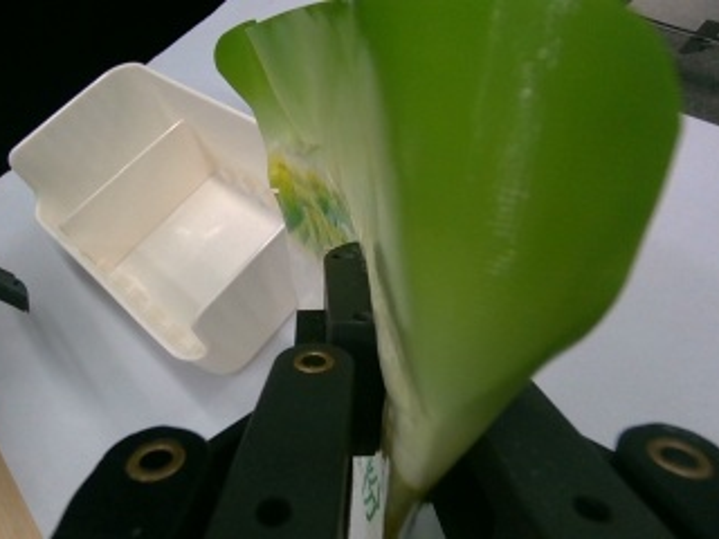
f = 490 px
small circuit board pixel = not visible
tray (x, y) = (160, 214)
